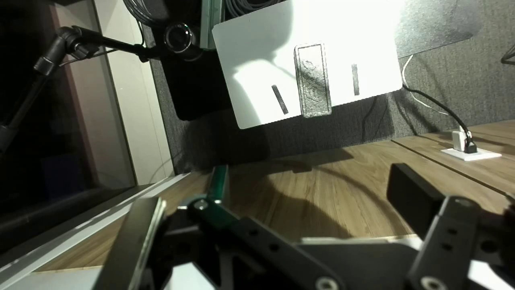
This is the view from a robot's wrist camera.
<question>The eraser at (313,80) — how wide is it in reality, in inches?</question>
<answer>Maybe 2.0 in.</answer>
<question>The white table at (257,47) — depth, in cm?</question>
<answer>Approximately 54.6 cm.</answer>
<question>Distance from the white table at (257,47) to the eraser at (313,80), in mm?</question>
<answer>Estimated: 125 mm.</answer>
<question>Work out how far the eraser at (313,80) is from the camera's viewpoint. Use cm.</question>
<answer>50.6 cm.</answer>
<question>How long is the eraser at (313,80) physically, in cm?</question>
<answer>12.2 cm.</answer>
